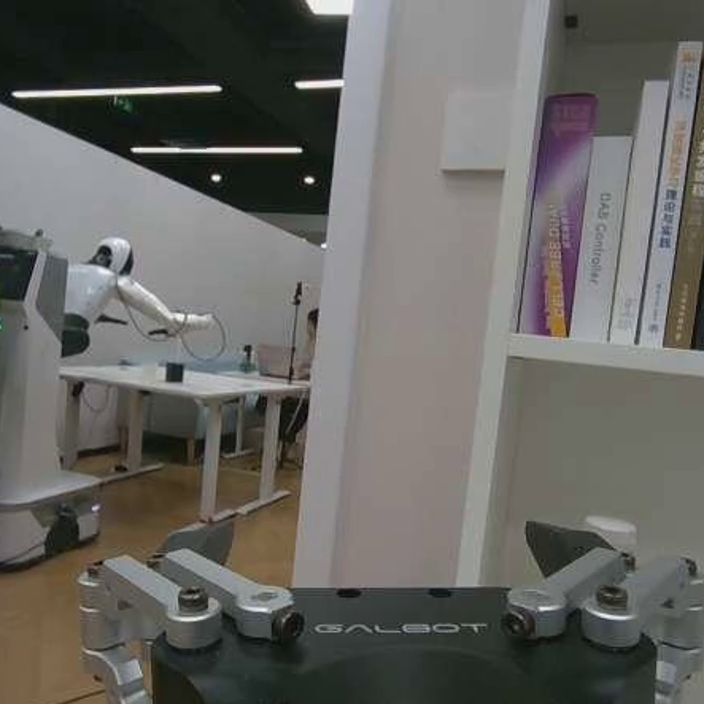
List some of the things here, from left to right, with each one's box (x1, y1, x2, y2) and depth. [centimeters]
- white table: [60, 366, 308, 521], 313.7 cm
- laptop: [256, 345, 291, 378], 477.3 cm
- purple book: [518, 94, 598, 337], 52.0 cm
- white book: [571, 137, 632, 342], 51.2 cm
- white book: [609, 79, 669, 345], 49.7 cm
- white book: [639, 41, 702, 348], 48.3 cm

